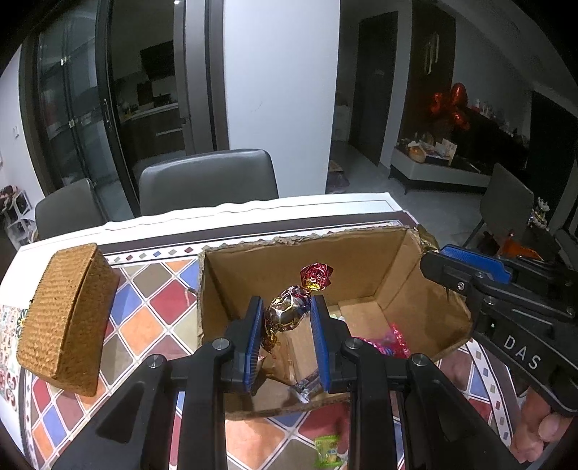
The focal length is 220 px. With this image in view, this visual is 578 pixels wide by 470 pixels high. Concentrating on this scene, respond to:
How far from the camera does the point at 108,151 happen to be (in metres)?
1.032

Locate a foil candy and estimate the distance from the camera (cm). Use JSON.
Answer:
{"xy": [287, 312], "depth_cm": 11.0}

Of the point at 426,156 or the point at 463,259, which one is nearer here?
the point at 463,259

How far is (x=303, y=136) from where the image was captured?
1.148 m

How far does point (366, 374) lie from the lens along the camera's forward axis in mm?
61

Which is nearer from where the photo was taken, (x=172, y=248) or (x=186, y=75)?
(x=172, y=248)

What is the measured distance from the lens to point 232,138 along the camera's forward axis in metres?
1.080

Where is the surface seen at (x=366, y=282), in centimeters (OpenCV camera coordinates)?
(11.0, 5.0, 29.0)

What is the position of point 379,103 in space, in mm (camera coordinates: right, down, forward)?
(1148, -1757, 2161)

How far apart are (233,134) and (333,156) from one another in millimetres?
1920

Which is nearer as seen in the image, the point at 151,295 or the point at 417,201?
the point at 151,295

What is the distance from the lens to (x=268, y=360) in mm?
220

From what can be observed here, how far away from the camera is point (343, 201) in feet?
1.775

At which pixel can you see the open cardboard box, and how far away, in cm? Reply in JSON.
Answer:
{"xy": [361, 260], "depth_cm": 25.2}

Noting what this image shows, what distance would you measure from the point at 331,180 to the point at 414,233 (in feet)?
5.033

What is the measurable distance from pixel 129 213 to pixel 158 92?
231.3cm

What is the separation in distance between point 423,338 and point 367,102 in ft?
10.321

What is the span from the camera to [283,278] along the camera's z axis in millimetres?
244

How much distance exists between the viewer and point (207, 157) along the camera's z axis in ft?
1.664
